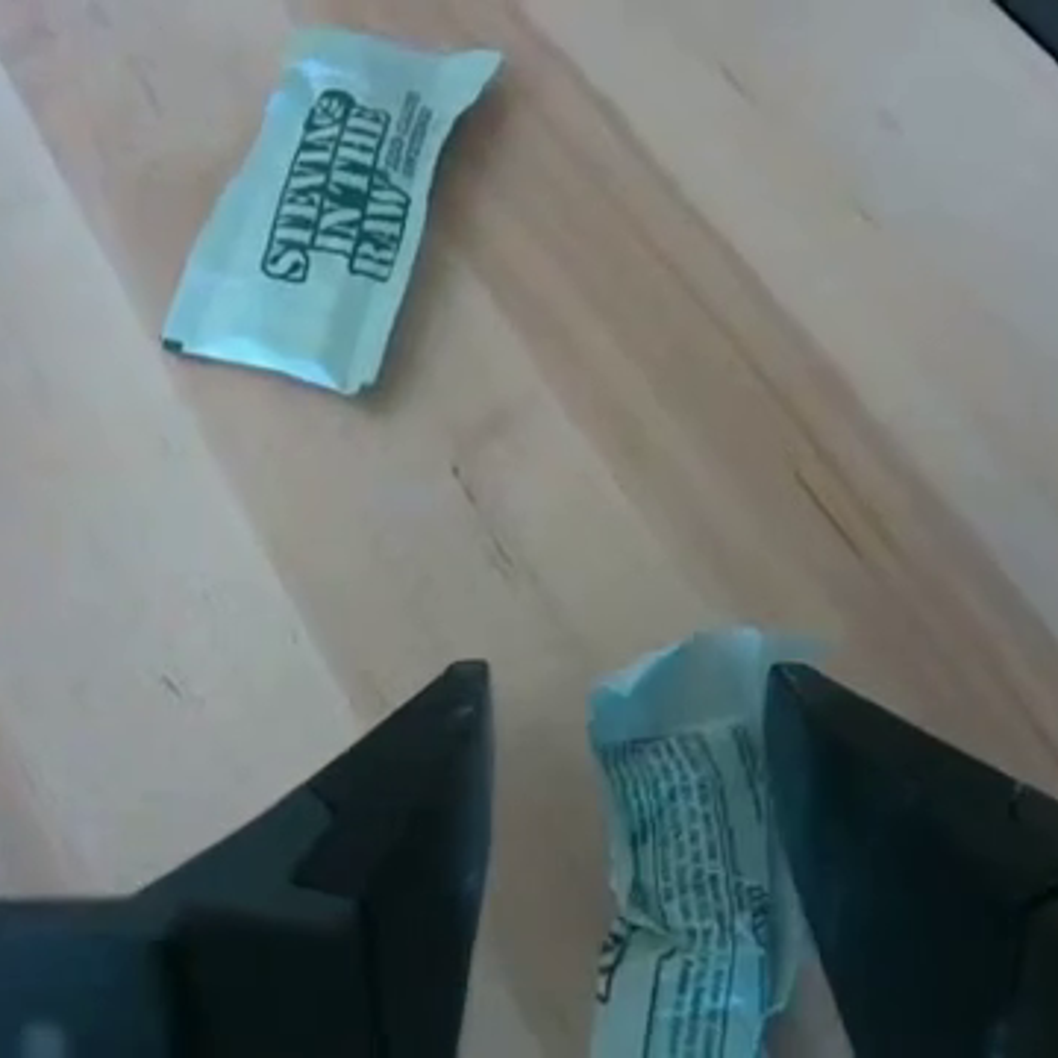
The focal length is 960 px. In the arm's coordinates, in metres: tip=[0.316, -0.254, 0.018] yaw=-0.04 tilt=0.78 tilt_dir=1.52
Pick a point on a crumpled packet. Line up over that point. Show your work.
Crumpled packet: pixel (692, 853)
Where the gripper would land: (634, 704)
Error right in the image ≈ 0.006 m
Error up in the image ≈ -0.016 m
Image right, in the arm's axes = (cos(yaw), sin(yaw)) = (cos(-0.04), sin(-0.04)) = (0.999, -0.040)
Image up, in the arm's axes = (-sin(yaw), cos(yaw)) = (0.040, 0.999)
Move = error right × image right + error up × image up = 0.006 × (0.999, -0.040) + (-0.016) × (0.040, 0.999) = (0.005, -0.016) m
Target = tip + move = (0.316, -0.254) + (0.005, -0.016) = (0.321, -0.270) m
Distance to move = √(0.005² + (-0.016)²) = 0.017 m
Lined up already (within 0.02 m)? 0.017 < 0.02, so yes
